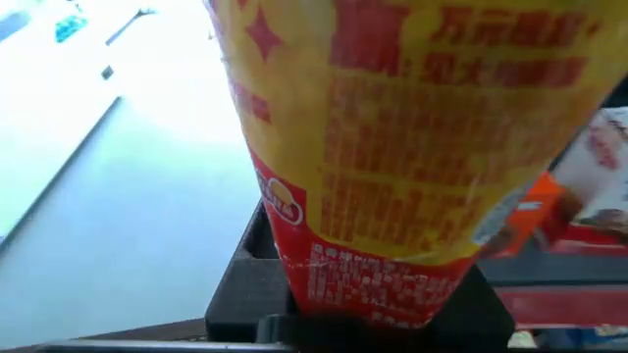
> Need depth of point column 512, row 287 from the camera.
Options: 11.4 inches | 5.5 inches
11.4 inches
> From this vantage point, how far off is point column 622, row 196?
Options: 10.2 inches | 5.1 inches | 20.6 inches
10.2 inches
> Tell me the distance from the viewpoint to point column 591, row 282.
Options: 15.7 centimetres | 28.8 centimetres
28.8 centimetres
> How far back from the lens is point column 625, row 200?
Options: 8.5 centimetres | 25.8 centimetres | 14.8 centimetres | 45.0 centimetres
25.8 centimetres
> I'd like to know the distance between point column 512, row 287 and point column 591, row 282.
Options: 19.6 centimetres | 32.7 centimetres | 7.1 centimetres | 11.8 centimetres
7.1 centimetres
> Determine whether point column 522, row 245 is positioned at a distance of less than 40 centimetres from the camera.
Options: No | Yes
Yes
